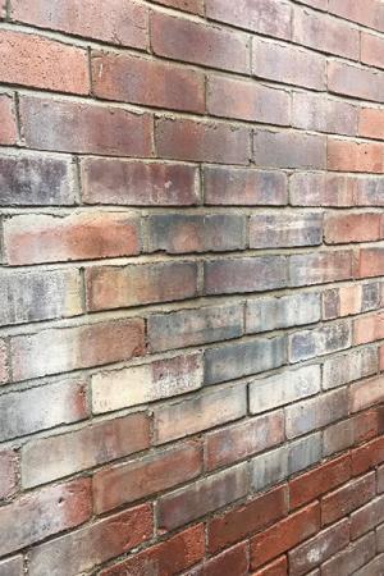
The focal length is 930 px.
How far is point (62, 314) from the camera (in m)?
1.30
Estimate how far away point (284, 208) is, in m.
1.59
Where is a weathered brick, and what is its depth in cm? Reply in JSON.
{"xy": [69, 237], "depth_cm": 130.1}
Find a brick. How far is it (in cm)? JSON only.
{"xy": [76, 347], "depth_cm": 131.7}
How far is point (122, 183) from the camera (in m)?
1.35
